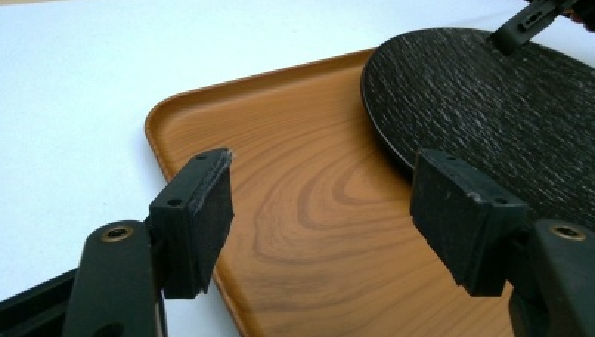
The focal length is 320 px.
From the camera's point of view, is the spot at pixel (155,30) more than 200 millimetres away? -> yes
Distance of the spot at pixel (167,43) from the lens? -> 29.5 centimetres
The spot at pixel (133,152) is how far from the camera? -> 20.1 centimetres
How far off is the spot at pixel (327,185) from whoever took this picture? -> 19.5 centimetres
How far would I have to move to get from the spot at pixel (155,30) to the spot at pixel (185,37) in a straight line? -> 3.1 centimetres
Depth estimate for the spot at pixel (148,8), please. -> 34.0 centimetres
